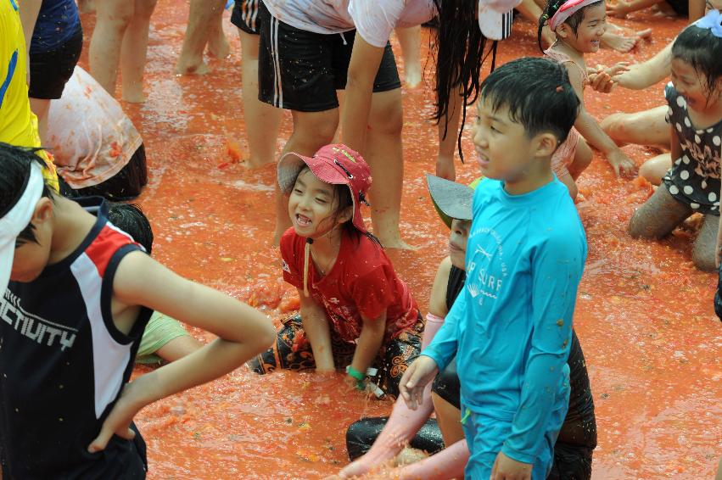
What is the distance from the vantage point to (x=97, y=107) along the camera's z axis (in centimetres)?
936

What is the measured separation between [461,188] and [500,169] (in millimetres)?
1293

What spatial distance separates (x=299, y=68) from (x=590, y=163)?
2823mm

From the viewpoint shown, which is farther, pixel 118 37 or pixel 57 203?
pixel 118 37

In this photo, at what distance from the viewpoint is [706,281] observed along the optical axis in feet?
27.2

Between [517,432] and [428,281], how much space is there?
3.85m

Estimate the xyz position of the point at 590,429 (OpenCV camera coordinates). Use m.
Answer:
(0.62, 0.51, 5.23)

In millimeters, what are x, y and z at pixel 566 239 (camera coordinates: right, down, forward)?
(447, -1, 4203)

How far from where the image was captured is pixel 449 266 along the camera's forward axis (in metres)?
5.67

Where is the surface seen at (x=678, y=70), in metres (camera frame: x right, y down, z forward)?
(1.31, -0.70, 7.95)

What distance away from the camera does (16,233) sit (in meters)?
3.42

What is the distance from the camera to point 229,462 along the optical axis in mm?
5855

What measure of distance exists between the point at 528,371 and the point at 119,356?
3.22 feet

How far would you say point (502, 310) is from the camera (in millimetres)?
4437

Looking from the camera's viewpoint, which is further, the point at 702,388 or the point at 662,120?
the point at 662,120

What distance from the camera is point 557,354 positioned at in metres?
4.30

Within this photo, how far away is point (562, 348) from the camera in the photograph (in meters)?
4.31

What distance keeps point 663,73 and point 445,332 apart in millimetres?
5533

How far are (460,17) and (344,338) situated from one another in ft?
4.32

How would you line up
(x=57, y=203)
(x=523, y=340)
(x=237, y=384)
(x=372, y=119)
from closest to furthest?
(x=57, y=203) → (x=523, y=340) → (x=237, y=384) → (x=372, y=119)

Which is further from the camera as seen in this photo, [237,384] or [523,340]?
[237,384]

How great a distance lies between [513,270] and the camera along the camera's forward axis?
4.33m

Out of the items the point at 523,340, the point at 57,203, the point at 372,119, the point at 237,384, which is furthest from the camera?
the point at 372,119
